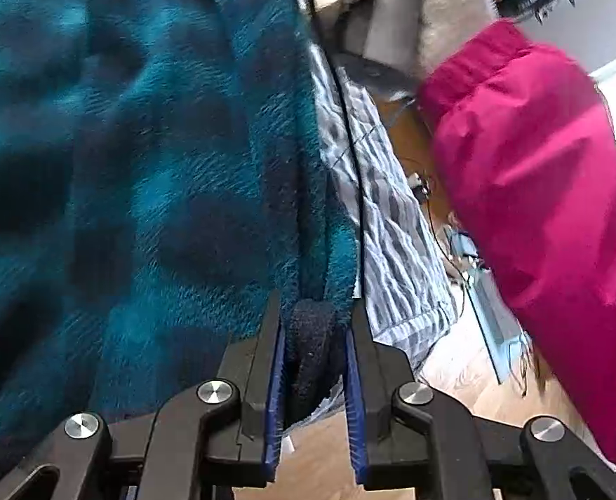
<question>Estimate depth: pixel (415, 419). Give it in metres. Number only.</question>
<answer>0.08</answer>
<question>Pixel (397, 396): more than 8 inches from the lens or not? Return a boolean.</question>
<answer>False</answer>
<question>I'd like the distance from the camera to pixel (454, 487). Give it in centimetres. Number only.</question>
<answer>6</answer>
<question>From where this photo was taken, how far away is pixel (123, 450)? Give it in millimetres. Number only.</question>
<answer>70</answer>
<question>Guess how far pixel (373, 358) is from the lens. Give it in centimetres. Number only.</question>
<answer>10</answer>
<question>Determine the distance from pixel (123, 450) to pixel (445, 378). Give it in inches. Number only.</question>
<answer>47</answer>
